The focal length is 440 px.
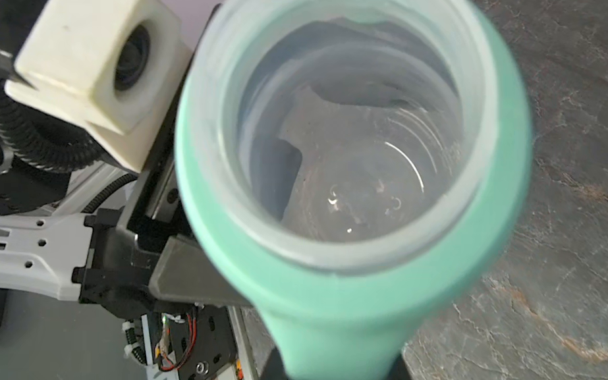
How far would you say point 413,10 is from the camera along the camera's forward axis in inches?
2.80

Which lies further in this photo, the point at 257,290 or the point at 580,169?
the point at 580,169

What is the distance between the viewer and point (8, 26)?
0.330 feet

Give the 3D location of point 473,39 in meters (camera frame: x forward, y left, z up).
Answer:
(0.067, -0.027, 0.023)

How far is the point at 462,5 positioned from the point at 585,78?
39.5 cm

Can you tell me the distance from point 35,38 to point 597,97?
0.422 metres

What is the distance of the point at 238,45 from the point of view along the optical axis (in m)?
0.070

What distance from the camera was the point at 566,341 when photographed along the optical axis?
333 millimetres

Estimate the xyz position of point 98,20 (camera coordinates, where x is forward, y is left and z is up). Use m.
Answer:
(0.100, 0.047, 0.037)

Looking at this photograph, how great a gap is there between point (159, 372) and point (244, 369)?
0.392 feet

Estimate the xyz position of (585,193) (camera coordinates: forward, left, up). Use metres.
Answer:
(0.354, -0.231, -0.002)

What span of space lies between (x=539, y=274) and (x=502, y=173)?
0.341m

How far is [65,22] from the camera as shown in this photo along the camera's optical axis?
100mm

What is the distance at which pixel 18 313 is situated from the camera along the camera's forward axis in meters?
0.712

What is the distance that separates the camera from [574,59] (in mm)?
391

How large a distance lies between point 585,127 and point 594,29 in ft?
0.320

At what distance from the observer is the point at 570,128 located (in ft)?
1.231

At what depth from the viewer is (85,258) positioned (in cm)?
42.4
